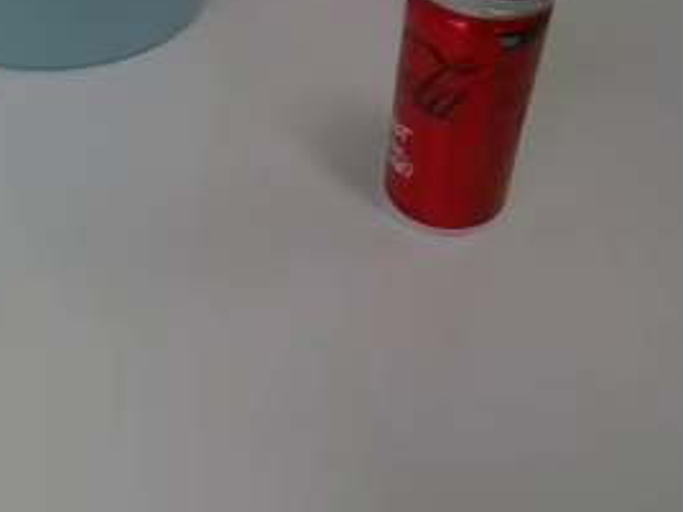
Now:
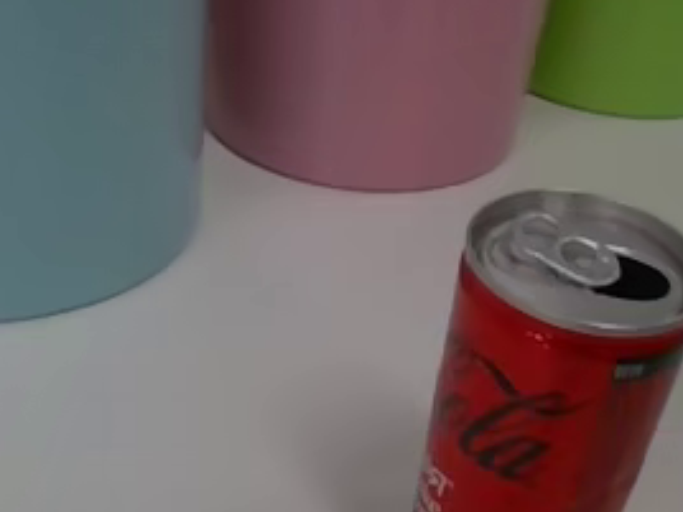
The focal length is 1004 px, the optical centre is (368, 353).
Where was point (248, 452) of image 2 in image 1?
[272, 141]
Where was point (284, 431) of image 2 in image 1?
[295, 127]
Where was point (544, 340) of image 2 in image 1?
[459, 25]
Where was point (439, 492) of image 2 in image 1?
[402, 139]
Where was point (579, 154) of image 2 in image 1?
out of view
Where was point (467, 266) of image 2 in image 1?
out of view
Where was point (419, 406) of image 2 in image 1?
[386, 107]
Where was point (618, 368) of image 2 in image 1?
[503, 39]
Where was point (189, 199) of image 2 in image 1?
out of view
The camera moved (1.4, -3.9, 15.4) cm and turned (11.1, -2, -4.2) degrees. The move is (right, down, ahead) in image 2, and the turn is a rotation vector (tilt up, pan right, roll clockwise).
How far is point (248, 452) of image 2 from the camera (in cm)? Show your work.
Same point in image 1: (272, 141)
Lens distortion: small
Corrected for the turn = (272, 141) rotated by (-11.1, 2, 4.2) degrees = (317, 334)
Parallax in y = 334 − 452 = -118 px
Pixels from centre = 334 − 353 = -19 px
Depth = (focal length × move down − pixels from centre × move ahead) ÷ parallax = (1004 × (-3.9) − (-19) × 15.4) ÷ (-118) = (-3915.6 − (-292.6)) ÷ (-118) = -3623 ÷ (-118) = 30.7 cm
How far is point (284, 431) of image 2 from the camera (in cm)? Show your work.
Same point in image 1: (295, 127)
Lens distortion: small
Corrected for the turn = (295, 127) rotated by (-11.1, 2, 4.2) degrees = (341, 322)
Parallax in y = 322 − 431 = -109 px
Pixels from centre = 322 − 353 = -31 px
Depth = (focal length × move down − pixels from centre × move ahead) ÷ parallax = (1004 × (-3.9) − (-31) × 15.4) ÷ (-109) = (-3915.6 − (-477.4)) ÷ (-109) = -3438.2 ÷ (-109) = 31.5 cm
